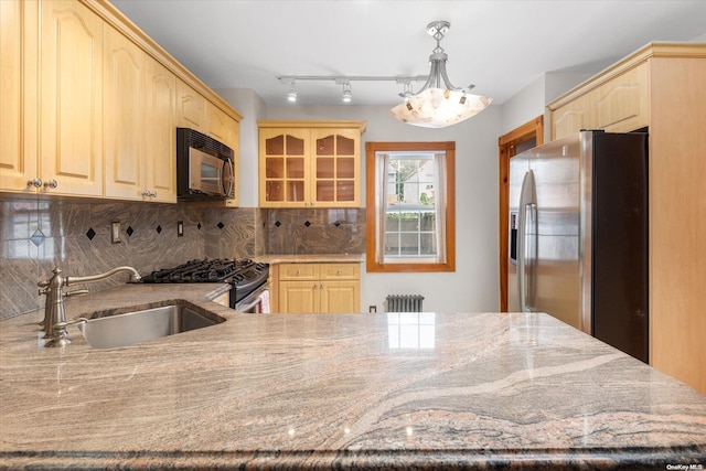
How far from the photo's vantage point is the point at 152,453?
56cm

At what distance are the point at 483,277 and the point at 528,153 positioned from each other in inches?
73.8

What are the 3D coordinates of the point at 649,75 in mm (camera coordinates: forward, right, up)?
(2104, 1695, 916)

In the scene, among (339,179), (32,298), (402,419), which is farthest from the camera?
(339,179)

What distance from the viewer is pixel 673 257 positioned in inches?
80.5

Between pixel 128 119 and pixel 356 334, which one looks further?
pixel 128 119

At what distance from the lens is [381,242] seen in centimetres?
409

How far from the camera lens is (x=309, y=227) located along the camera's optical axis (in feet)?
13.4

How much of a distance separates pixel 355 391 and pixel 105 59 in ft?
5.97

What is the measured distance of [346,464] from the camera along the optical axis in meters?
0.55

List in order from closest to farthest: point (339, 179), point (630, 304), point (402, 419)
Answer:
1. point (402, 419)
2. point (630, 304)
3. point (339, 179)

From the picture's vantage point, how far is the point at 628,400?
70cm

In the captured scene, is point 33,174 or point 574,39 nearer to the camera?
point 33,174

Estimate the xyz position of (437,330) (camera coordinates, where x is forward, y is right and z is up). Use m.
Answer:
(1.19, 0.27, -0.31)

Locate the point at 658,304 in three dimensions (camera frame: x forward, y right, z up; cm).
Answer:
(203, 168, -38)

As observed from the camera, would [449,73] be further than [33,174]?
Yes

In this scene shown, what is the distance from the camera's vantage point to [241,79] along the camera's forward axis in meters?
3.30

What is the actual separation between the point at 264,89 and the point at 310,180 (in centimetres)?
96

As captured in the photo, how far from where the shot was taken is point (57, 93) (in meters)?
1.38

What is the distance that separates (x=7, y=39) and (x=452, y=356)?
5.46 ft

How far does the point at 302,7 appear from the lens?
218 cm

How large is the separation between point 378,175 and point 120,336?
300cm

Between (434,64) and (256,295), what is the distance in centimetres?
196
